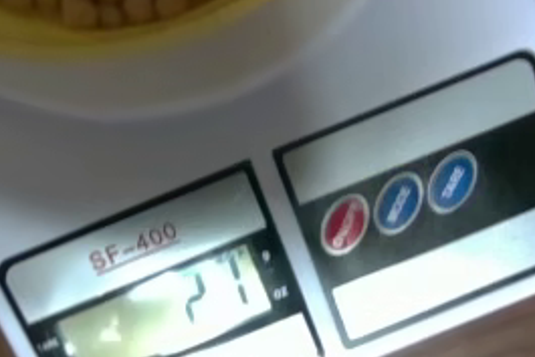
I'm curious, is the display wider than 0.9 cm? Write 1 for yes and 0 for no.

1

When the scale at pixel <311, 194> is moved to the display, does it go right or left in the photo?

left

To get to the display, does the scale at pixel <311, 194> need to travel up or down in the frame?

down

